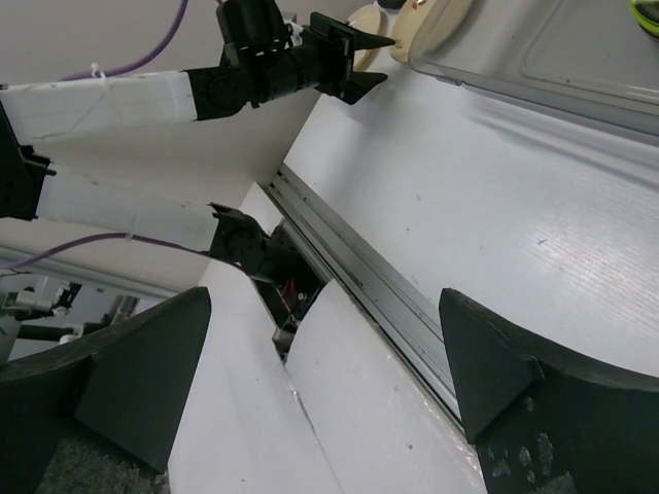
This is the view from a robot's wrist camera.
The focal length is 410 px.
Comparing how far the surface at column 517, row 383 and the metal rail located at column 360, row 278 are from the camera, the nearer is the surface at column 517, row 383.
The depth of the surface at column 205, row 432 is 68.9 centimeters.
Behind the surface at column 58, row 454, at a greater camera distance, sits the surface at column 330, row 463, by 37.8 centimeters.
The estimated depth of the surface at column 36, row 214 from the camera is 41.4 centimeters.
The surface at column 574, row 295 is at a depth of 31.3 centimeters.
